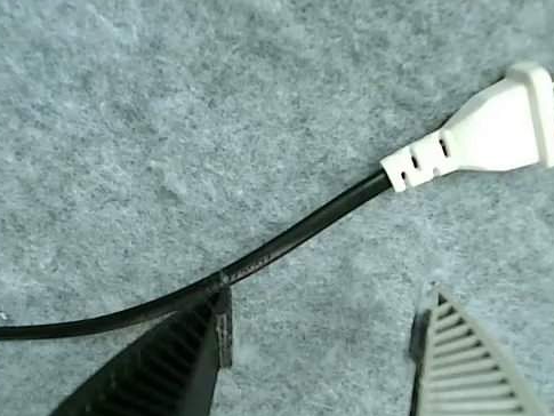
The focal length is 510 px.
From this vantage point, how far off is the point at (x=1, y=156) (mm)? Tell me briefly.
Roughly 131 millimetres from the viewpoint.
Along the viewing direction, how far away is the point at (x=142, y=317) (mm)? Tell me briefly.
Around 149 millimetres.
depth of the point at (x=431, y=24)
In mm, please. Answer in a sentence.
The depth is 121 millimetres.
